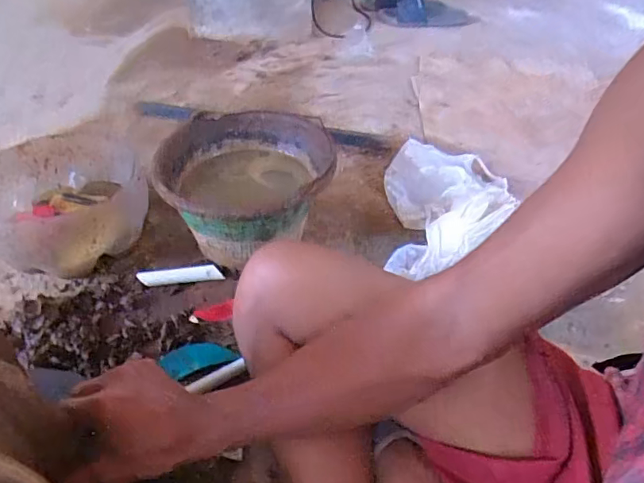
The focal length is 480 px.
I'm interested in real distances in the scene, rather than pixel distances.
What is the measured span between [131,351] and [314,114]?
0.710m

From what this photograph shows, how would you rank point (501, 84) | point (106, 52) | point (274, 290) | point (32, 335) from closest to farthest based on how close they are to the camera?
1. point (274, 290)
2. point (32, 335)
3. point (501, 84)
4. point (106, 52)

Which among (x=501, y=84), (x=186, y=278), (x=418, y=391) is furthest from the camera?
(x=501, y=84)

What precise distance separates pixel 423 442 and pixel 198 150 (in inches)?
21.03

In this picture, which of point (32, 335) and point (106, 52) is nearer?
point (32, 335)

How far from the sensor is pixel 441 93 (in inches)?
46.22

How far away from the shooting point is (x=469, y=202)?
733 mm

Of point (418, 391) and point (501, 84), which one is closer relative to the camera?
point (418, 391)

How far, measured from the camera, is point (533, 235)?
318 mm

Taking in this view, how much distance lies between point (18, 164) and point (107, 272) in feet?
0.851

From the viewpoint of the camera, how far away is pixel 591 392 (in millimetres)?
439

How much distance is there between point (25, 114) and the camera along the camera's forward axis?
1.134m

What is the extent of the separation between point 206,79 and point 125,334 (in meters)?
0.822

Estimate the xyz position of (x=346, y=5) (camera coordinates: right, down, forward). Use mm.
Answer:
(82, -815, 1682)

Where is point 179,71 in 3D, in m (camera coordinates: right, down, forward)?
(-0.378, -0.452, 1.257)

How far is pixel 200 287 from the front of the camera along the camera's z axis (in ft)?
2.320

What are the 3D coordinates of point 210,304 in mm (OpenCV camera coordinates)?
(-161, 91, 689)

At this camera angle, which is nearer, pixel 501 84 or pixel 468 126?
pixel 468 126

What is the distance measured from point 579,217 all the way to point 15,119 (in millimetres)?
1275

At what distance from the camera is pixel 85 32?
1.511 meters

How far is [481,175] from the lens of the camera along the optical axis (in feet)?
2.994

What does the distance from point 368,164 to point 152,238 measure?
0.436 metres

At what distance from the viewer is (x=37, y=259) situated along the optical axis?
657mm
